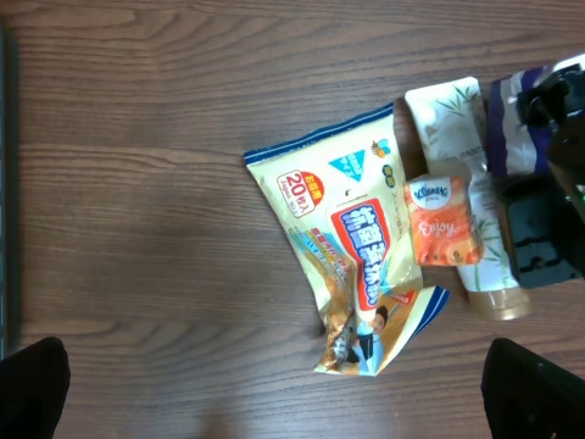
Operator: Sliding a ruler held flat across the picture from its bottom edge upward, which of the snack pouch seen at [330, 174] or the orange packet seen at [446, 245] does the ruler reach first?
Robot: the orange packet
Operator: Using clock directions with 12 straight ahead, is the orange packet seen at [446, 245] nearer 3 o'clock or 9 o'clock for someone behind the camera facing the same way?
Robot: 3 o'clock
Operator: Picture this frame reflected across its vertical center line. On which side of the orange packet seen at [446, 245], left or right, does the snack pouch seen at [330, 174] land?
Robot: right
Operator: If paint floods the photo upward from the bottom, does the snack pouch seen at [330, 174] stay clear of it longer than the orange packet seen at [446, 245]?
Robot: yes
